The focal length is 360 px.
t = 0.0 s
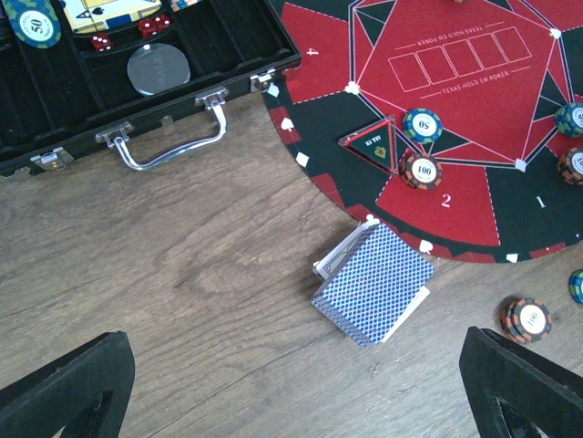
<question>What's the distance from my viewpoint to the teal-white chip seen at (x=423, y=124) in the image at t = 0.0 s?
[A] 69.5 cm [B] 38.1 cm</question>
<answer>[B] 38.1 cm</answer>
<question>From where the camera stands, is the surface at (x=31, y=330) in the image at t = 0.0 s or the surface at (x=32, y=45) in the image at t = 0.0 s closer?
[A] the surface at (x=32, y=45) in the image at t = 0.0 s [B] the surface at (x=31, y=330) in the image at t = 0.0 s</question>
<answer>[B] the surface at (x=31, y=330) in the image at t = 0.0 s</answer>
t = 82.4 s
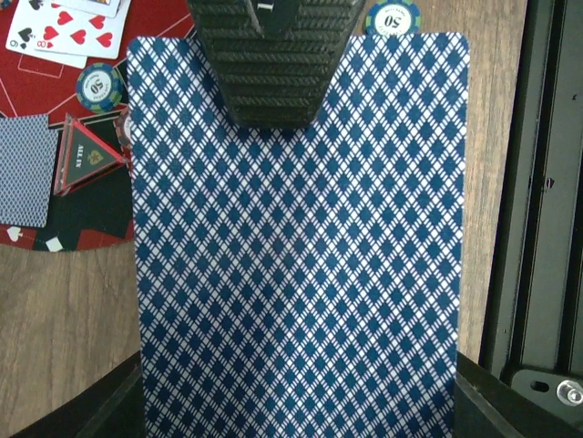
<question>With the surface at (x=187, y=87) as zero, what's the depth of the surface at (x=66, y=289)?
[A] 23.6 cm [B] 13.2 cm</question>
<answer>[A] 23.6 cm</answer>
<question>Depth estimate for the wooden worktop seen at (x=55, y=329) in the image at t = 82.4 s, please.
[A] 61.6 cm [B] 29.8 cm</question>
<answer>[B] 29.8 cm</answer>
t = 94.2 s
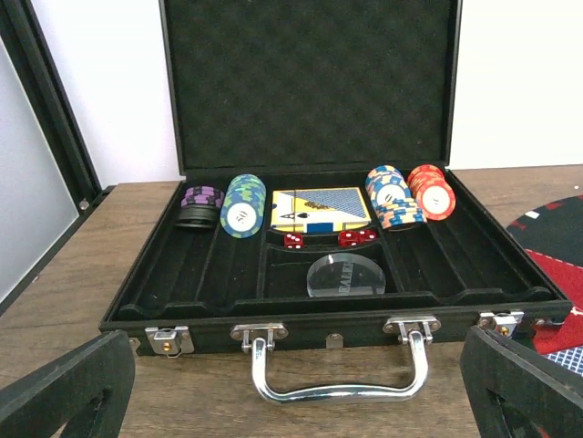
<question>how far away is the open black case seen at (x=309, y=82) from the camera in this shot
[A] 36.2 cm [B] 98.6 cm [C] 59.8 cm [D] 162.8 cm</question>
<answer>[A] 36.2 cm</answer>
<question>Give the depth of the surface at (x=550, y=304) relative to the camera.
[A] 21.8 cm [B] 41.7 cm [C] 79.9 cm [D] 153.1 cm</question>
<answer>[A] 21.8 cm</answer>
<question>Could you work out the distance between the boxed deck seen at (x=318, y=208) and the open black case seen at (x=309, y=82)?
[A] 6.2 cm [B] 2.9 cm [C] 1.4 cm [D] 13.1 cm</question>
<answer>[D] 13.1 cm</answer>
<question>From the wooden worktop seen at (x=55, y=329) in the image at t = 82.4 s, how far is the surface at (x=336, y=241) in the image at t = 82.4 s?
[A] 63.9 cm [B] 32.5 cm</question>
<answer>[B] 32.5 cm</answer>
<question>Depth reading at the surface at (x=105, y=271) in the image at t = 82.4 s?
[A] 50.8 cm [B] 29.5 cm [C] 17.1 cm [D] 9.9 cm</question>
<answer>[B] 29.5 cm</answer>
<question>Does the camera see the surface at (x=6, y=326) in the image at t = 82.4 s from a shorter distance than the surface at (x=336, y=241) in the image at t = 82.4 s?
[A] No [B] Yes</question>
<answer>[A] No</answer>
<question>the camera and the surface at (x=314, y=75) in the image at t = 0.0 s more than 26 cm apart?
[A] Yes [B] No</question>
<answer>[A] Yes</answer>
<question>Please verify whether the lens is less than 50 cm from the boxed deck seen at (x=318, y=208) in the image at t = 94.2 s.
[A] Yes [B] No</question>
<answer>[A] Yes</answer>
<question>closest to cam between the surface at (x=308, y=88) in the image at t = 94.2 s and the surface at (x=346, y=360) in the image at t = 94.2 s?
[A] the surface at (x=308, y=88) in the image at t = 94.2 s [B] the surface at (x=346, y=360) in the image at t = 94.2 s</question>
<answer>[B] the surface at (x=346, y=360) in the image at t = 94.2 s</answer>
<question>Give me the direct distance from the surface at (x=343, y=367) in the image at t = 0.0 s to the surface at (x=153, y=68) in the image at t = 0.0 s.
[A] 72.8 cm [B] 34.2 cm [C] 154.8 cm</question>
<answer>[B] 34.2 cm</answer>
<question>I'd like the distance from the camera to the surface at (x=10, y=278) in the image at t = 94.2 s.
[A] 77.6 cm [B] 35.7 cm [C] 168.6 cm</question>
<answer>[B] 35.7 cm</answer>
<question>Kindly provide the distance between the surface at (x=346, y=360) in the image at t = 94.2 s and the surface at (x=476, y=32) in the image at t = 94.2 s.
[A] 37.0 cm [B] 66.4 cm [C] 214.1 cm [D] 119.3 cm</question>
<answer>[A] 37.0 cm</answer>
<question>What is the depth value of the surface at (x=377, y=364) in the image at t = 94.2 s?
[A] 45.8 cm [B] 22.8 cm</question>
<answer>[B] 22.8 cm</answer>
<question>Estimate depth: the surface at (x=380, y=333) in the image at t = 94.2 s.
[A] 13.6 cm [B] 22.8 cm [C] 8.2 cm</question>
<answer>[B] 22.8 cm</answer>
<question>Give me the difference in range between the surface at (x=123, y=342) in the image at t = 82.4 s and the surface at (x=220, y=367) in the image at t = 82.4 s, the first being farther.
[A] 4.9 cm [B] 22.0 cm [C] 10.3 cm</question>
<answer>[B] 22.0 cm</answer>
